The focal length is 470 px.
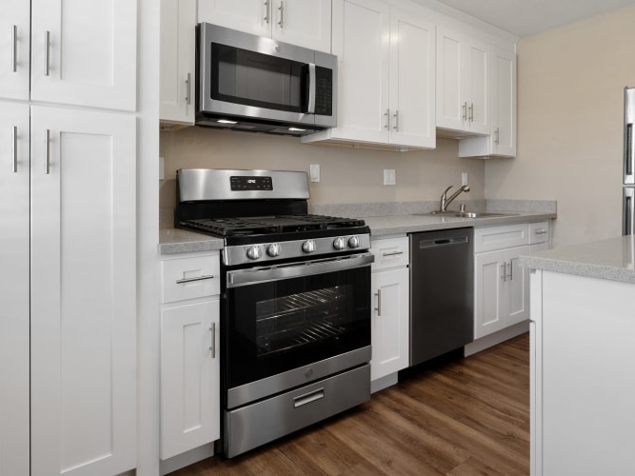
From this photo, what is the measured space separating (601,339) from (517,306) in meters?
2.27

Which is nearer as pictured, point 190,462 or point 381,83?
point 190,462

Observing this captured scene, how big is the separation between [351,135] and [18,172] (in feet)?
5.45

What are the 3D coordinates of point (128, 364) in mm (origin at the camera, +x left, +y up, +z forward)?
(669, -451, 1751)

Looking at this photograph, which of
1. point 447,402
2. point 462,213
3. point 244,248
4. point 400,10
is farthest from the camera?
point 462,213

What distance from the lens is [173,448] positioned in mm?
1856

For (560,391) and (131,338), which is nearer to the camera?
(560,391)

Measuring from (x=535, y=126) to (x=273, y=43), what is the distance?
237 cm

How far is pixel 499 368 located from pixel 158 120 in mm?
2381

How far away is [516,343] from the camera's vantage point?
11.1 feet

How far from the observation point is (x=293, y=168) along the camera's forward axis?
9.39 feet

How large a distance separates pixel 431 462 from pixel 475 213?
226 cm

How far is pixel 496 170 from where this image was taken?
13.0 ft

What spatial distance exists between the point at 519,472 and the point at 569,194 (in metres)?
2.39

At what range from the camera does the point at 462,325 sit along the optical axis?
2918 millimetres

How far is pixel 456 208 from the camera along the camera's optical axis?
12.5 ft

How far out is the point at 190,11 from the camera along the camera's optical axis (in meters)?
2.16

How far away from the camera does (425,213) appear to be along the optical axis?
360cm

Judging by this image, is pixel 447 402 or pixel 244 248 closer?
pixel 244 248

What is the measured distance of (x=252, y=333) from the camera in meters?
1.96

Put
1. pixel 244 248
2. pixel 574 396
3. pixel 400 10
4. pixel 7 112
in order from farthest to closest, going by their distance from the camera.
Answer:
pixel 400 10 > pixel 244 248 > pixel 7 112 > pixel 574 396

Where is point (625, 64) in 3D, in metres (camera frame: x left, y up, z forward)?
(-2.11, 1.19, 3.10)

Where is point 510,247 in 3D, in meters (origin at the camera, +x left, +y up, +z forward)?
(-1.36, -0.07, 3.22)
